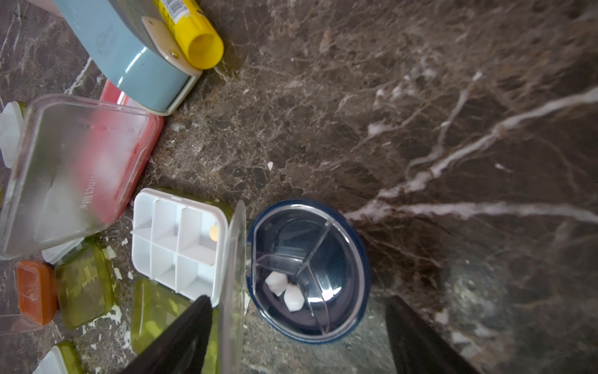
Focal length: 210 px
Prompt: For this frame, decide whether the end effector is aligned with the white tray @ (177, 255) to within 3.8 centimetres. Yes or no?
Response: No.

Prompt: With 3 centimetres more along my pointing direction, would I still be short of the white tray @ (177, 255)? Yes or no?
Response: Yes.

